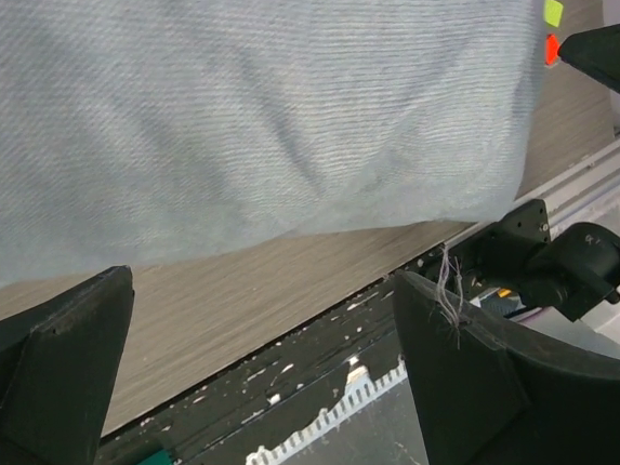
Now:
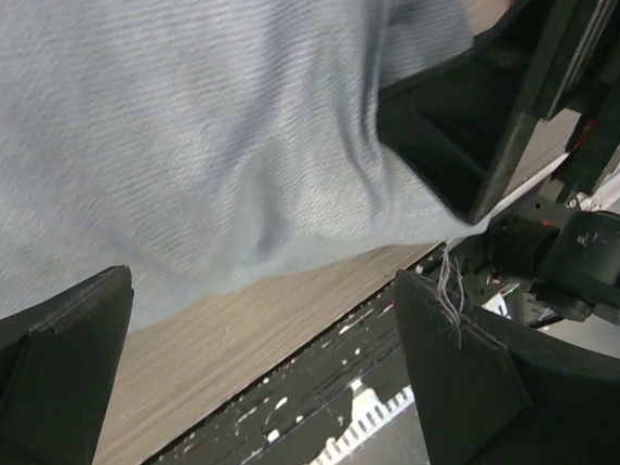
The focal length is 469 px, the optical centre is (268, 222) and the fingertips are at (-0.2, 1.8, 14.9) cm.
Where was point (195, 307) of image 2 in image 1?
[234, 260]
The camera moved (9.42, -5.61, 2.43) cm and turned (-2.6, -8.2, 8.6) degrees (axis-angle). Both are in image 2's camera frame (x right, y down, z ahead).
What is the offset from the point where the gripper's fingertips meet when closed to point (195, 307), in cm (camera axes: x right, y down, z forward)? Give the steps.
Same point in image 1: (234, 260)
Lens distortion: small
With the camera's turn undone = (234, 260) rotated by (2.6, 8.2, -8.6) degrees = (305, 238)
Parallax in x = 305 - 195 = 110 px
Pixels from centre = 305 - 268 = 37 px
Depth = (focal length * move right - pixels from centre * move ahead) / parallax = (469 * 9.42 - 37 * 2.43) / 110 = (4417.98 - 89.91) / 110 = 4328.07 / 110 = 39.3 cm
Right of the camera = (x - centre x) * depth / focal length = (195 - 268) * 39.3 / 469 = -6.1 cm
Down from the camera = (y - centre y) * depth / focal length = (307 - 222) * 39.3 / 469 = 7.1 cm
Offset = (right, down, depth) - fingertips = (-6.1, 7.1, 39.3) - (-0.2, 1.8, 14.9) = (-5.9, 5.3, 24.4) cm
Between the fingers? no
